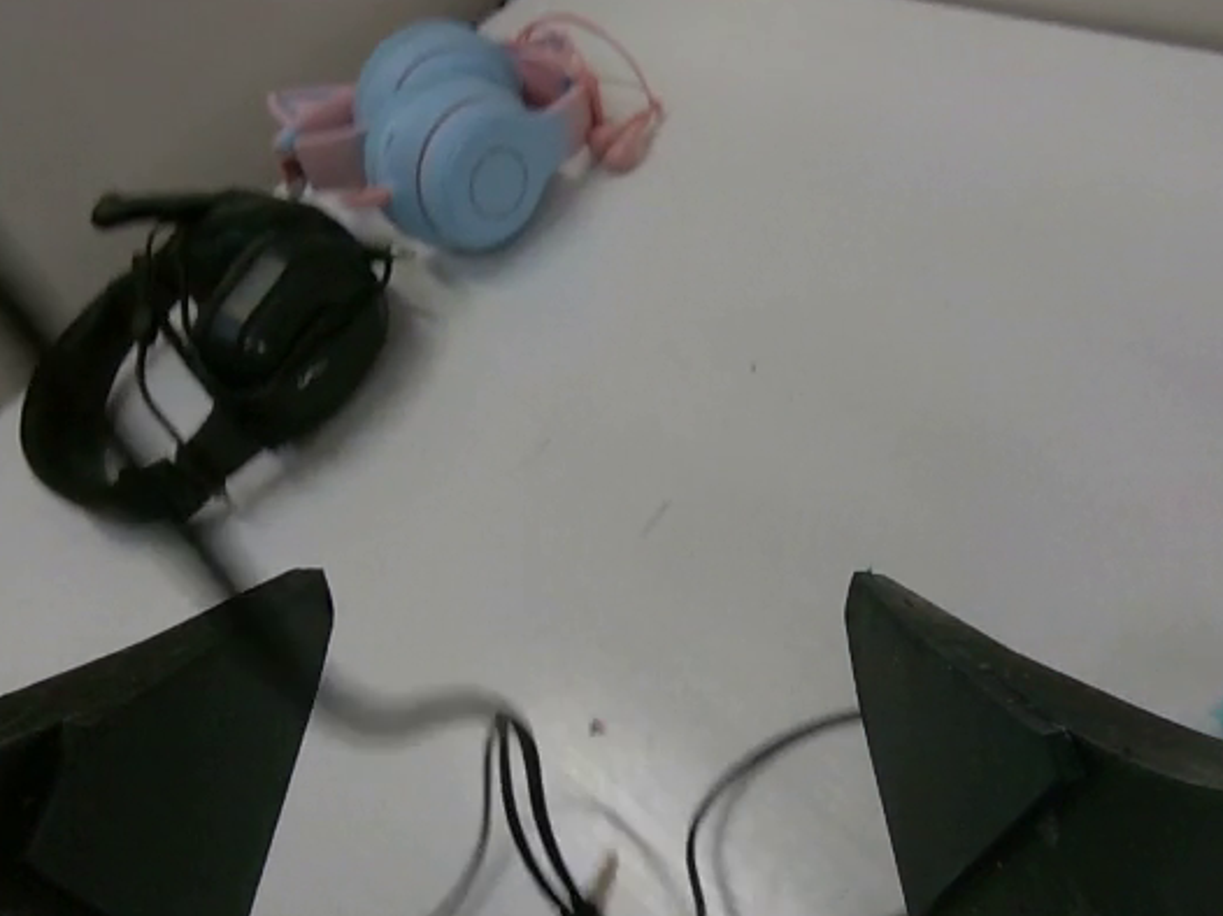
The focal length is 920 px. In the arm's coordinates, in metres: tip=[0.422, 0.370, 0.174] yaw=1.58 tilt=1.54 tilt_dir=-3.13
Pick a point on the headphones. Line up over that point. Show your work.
Headphones: pixel (275, 289)
Spot straight below the gripper: (747, 856)
Error right in the image ≈ -0.166 m
Error up in the image ≈ 0.219 m
Image right, in the arm's axes = (cos(yaw), sin(yaw)) = (cos(1.58), sin(1.58)) = (-0.009, 1.000)
Image up, in the arm's axes = (-sin(yaw), cos(yaw)) = (-1.000, -0.009)
Move = error right · image right + error up · image up = -0.166 · (-0.009, 1.000) + 0.219 · (-1.000, -0.009) = (-0.218, -0.168) m
New position = tip + move = (0.422, 0.370) + (-0.218, -0.168) = (0.204, 0.202) m
Distance to move = √((-0.218)² + (-0.168)²) = 0.275 m
Lined up to begin with (within 0.02 m)? 0.275 ≥ 0.02, so no
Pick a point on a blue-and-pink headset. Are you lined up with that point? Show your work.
Blue-and-pink headset: pixel (454, 126)
Spot straight below the gripper: (747, 856)
Error right in the image ≈ -0.090 m
Error up in the image ≈ 0.295 m
Image right, in the arm's axes = (cos(yaw), sin(yaw)) = (cos(1.58), sin(1.58)) = (-0.009, 1.000)
Image up, in the arm's axes = (-sin(yaw), cos(yaw)) = (-1.000, -0.009)
Move = error right · image right + error up · image up = -0.090 · (-0.009, 1.000) + 0.295 · (-1.000, -0.009) = (-0.294, -0.093) m
New position = tip + move = (0.422, 0.370) + (-0.294, -0.093) = (0.128, 0.277) m
Distance to move = √((-0.294)² + (-0.093)²) = 0.308 m
Lined up (within 0.02 m)? 0.308 ≥ 0.02, so no
